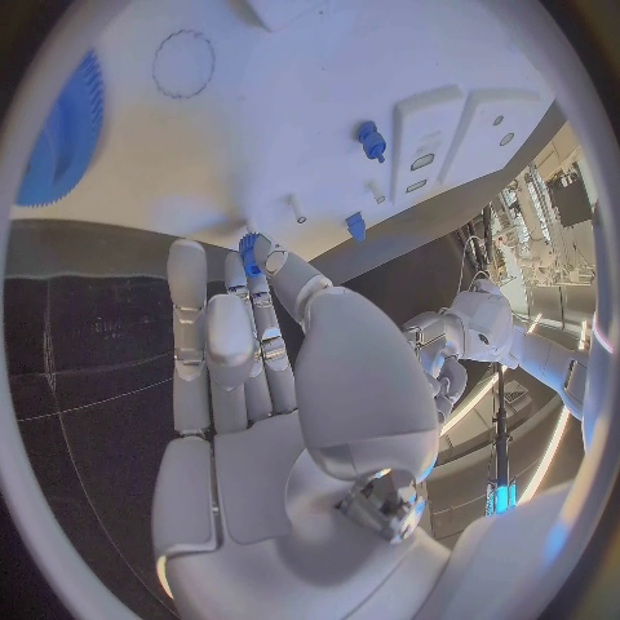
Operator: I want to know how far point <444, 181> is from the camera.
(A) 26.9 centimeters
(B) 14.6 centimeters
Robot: B
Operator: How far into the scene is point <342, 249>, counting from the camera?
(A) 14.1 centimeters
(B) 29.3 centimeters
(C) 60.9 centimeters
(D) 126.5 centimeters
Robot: B
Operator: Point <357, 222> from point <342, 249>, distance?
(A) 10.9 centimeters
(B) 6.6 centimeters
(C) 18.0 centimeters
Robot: A
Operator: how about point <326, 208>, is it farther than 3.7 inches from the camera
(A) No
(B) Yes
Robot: B
